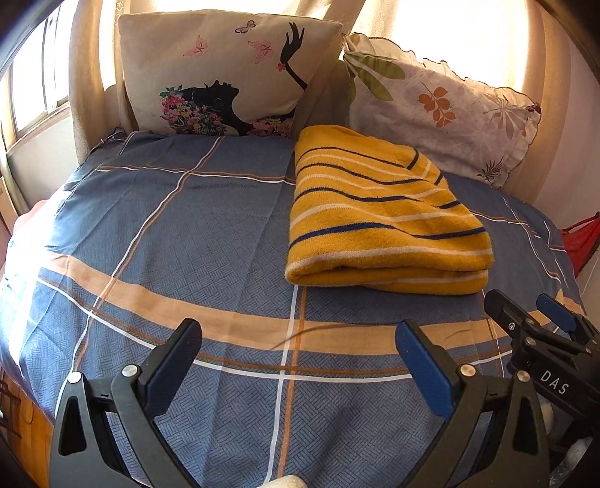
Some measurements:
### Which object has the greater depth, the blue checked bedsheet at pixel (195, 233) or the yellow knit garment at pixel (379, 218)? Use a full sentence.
Of the two, the blue checked bedsheet at pixel (195, 233) and the yellow knit garment at pixel (379, 218), the farther is the blue checked bedsheet.

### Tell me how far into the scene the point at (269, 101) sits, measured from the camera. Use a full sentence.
The distance between the lens and the point at (269, 101) is 321mm.

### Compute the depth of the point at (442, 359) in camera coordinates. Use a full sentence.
By my estimate, the point at (442, 359) is 67mm from the camera.

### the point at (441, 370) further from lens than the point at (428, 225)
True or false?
False

